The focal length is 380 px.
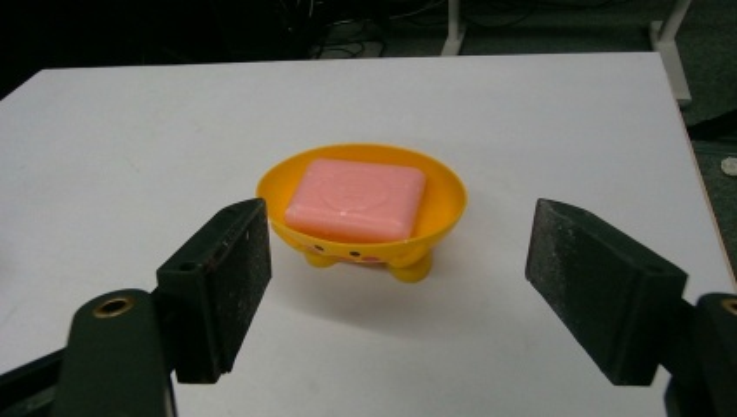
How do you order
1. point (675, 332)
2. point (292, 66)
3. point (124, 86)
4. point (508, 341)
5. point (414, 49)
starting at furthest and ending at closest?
point (414, 49) → point (124, 86) → point (292, 66) → point (508, 341) → point (675, 332)

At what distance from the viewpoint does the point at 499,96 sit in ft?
1.09

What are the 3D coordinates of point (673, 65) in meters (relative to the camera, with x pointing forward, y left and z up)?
(1.190, -0.974, 0.460)

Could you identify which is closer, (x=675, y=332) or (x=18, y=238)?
(x=675, y=332)

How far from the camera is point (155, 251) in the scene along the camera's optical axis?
298mm

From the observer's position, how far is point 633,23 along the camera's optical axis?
1.41 meters

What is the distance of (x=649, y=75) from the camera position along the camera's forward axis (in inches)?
12.39

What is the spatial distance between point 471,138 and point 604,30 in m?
1.51

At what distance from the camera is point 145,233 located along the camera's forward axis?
31.2cm

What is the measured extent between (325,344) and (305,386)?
0.03m

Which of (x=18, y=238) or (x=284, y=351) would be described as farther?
(x=18, y=238)

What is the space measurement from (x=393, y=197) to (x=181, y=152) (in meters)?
0.26

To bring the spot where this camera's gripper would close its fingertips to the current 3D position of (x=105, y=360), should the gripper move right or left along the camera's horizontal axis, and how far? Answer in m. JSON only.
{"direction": "left", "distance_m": 0.046}

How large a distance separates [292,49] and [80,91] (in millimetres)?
1256

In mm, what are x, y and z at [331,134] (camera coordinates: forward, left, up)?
(346, 33, 69)

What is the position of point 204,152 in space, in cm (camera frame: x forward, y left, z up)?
(36.8, 15.9, 5.6)

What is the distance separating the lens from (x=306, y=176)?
0.773 feet

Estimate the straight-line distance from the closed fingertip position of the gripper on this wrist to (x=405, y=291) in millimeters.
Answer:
131

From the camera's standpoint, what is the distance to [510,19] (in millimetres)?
1581

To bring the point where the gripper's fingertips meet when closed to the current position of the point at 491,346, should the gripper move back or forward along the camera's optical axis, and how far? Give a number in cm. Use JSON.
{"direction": "forward", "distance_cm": 9.4}

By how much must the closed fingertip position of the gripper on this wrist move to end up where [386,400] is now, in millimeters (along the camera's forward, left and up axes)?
(87, -1, -93)

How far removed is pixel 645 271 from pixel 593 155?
0.803ft

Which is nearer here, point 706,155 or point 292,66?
point 292,66

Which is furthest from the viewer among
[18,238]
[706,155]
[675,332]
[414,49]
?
[414,49]

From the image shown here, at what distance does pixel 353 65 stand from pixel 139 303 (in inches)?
15.32

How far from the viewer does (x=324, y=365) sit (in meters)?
0.22

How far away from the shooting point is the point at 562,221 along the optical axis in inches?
3.45
